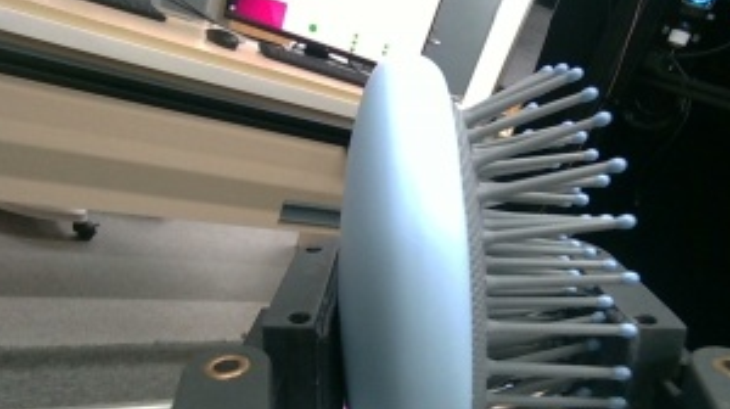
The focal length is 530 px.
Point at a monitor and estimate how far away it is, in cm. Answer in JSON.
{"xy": [346, 3], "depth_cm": 156.0}
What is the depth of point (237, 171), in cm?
133.3
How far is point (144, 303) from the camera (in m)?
1.506
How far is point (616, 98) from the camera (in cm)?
129.5
